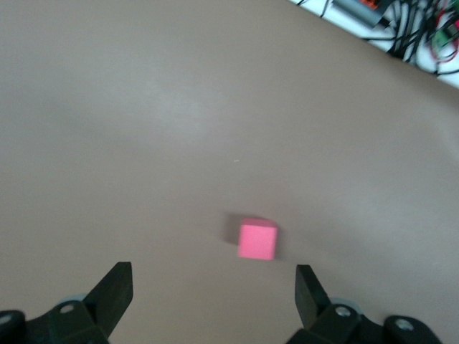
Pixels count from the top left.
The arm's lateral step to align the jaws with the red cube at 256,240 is 55 millimetres to the right.
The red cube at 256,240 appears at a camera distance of 492 millimetres.
